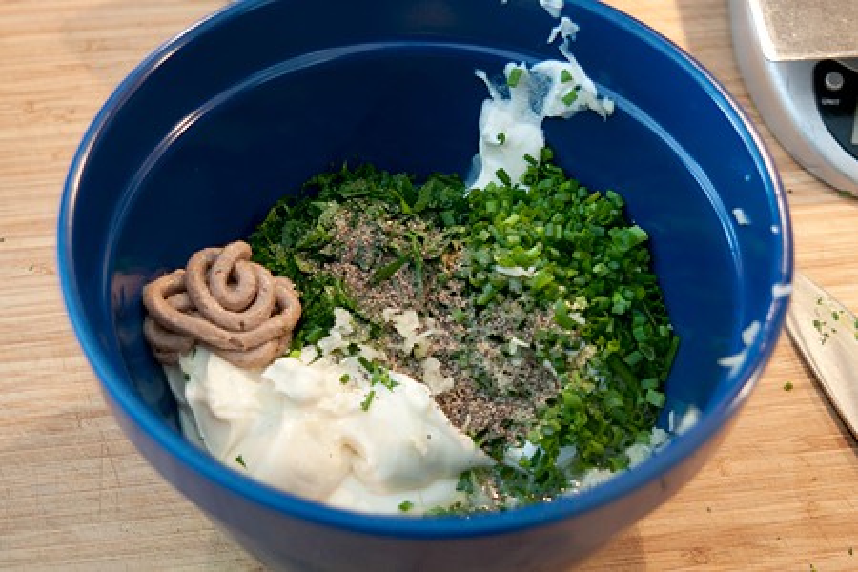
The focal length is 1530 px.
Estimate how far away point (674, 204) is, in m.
0.45
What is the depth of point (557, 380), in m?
0.44
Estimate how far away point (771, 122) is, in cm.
53.9
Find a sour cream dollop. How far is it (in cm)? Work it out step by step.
Pixel: (326, 431)
Edges: (174, 386), (487, 462)
Size in the image = √((487 − 174)² + (462 − 386)²) = 322 px
Actual size ≈ 9.0 cm
Depth = focal length × actual size / size in the image = 1530 × 9.0 / 322 = 42.8 cm
